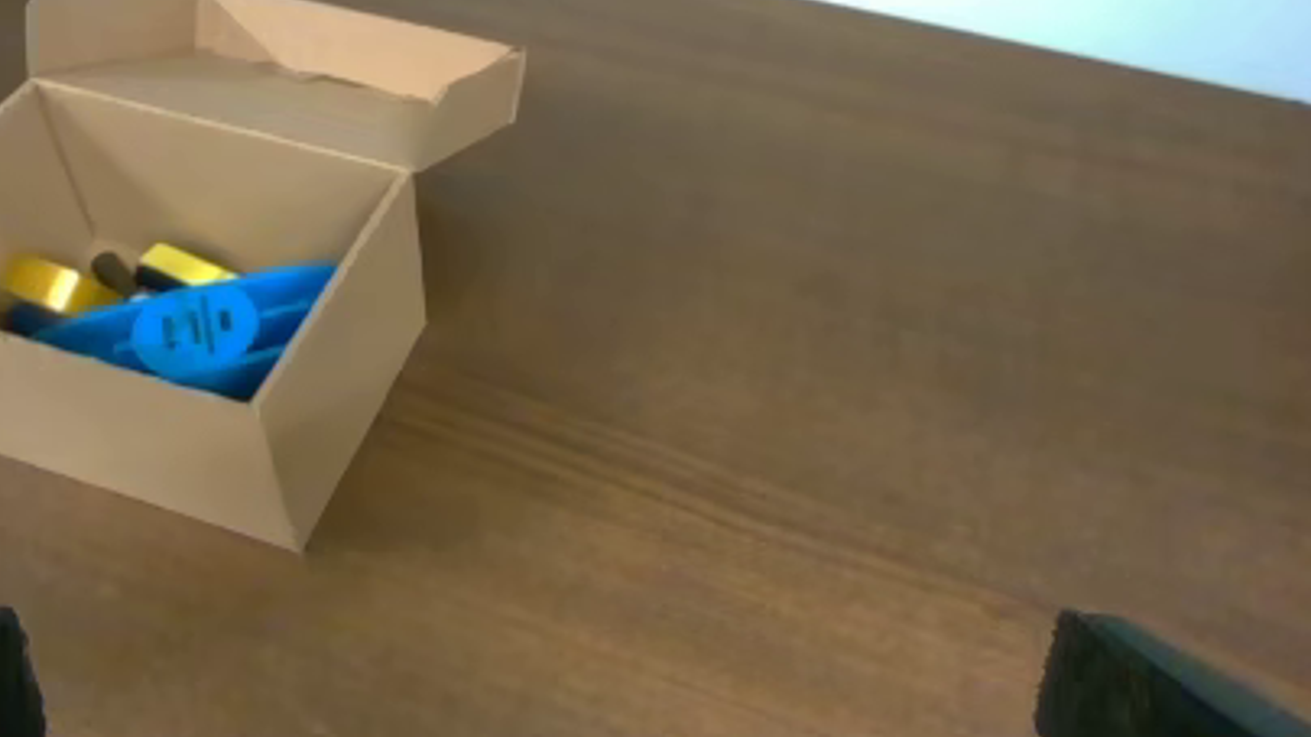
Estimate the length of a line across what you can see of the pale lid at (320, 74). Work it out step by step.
Real size ≈ 23.3 cm
Endpoints: (31, 8), (512, 119)
Apparent size = √((512 - 31)² + (119 - 8)²) = 494 px
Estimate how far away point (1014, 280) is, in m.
0.548
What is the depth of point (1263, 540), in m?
0.447
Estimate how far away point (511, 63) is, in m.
0.542
